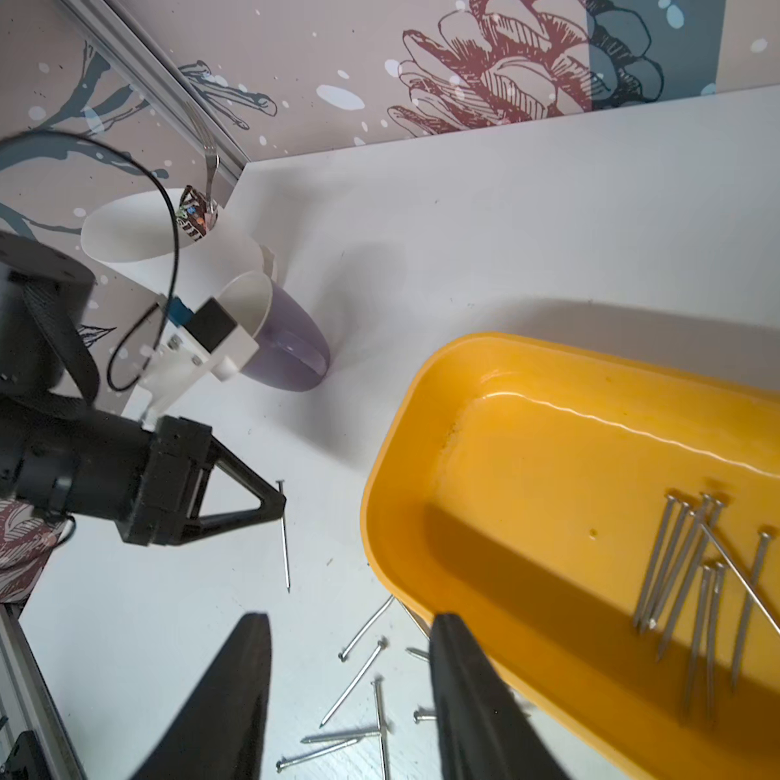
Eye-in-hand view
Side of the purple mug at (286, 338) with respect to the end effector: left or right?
left
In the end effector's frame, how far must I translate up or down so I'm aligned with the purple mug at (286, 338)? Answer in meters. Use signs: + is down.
0.04
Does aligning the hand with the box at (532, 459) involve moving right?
Yes.
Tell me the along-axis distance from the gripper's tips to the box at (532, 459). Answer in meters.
0.18
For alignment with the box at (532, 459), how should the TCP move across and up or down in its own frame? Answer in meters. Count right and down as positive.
(0.12, 0.09)
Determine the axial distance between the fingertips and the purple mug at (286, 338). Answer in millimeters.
266
